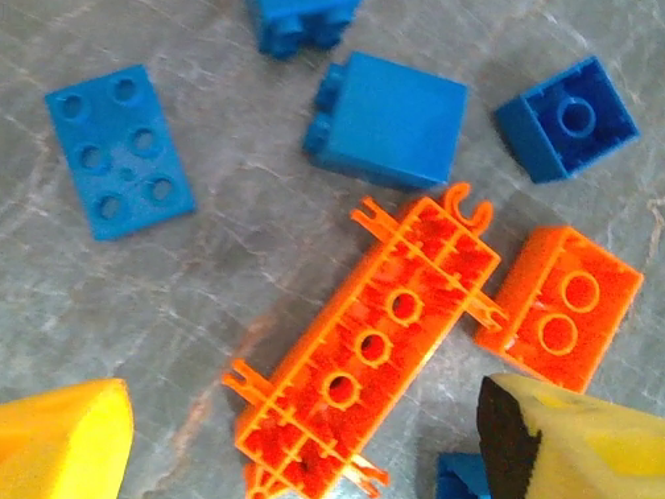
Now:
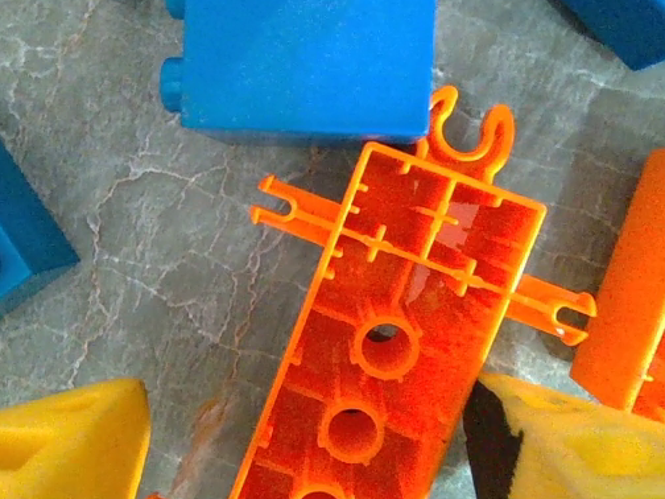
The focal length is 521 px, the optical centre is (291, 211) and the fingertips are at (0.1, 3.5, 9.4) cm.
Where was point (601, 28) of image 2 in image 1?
[523, 158]
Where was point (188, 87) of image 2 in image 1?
[336, 130]
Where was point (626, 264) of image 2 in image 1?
[511, 286]
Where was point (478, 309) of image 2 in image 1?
[451, 299]
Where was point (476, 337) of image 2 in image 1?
[448, 313]
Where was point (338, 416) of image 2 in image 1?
[367, 336]
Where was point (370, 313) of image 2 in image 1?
[398, 285]
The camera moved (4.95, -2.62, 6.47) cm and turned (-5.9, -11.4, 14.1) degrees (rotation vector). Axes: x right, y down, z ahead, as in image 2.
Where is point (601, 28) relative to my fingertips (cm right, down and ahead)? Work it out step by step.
Match in image 1: (523, 158)
Lens distortion: small
With the camera's turn undone = (523, 158) rotated by (5.9, 11.4, -14.1) degrees = (637, 17)
Disparity in x = 637 - 601 = 36 px
Pixels from centre = 637 - 291 = 346 px
Depth = (focal length · move right - pixels from centre · move ahead) / disparity = (521 · 4.95 - 346 · 6.47) / 36 = (2578.95 - 2238.62) / 36 = 340.33 / 36 = 9.5 cm
Right of the camera = (x - centre x) · depth / focal length = (601 - 291) · 9.5 / 521 = 5.7 cm
Down from the camera = (y - centre y) · depth / focal length = (28 - 211) · 9.5 / 521 = -3.3 cm
Offset = (right, down, depth) - fingertips = (5.7, -3.3, 9.5) - (0.1, 3.5, 9.4) = (5.6, -6.8, 0.1) cm
Would closing now pinch that exact spot? no
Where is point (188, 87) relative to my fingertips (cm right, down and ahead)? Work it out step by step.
Match in image 1: (336, 130)
Lens distortion: small
With the camera's turn undone = (336, 130) rotated by (5.9, 11.4, -14.1) degrees = (415, 48)
Disparity in x = 415 - 188 = 227 px
Pixels from centre = 415 - 291 = 124 px
Depth = (focal length · move right - pixels from centre · move ahead) / disparity = (521 · 4.95 - 124 · 6.47) / 227 = (2578.95 - 802.28) / 227 = 1776.67 / 227 = 7.8 cm
Right of the camera = (x - centre x) · depth / focal length = (188 - 291) · 7.8 / 521 = -1.5 cm
Down from the camera = (y - centre y) · depth / focal length = (87 - 211) · 7.8 / 521 = -1.9 cm
Offset = (right, down, depth) - fingertips = (-1.5, -1.9, 7.8) - (0.1, 3.5, 9.4) = (-1.6, -5.4, -1.6) cm
Would closing now pinch that exact spot? no
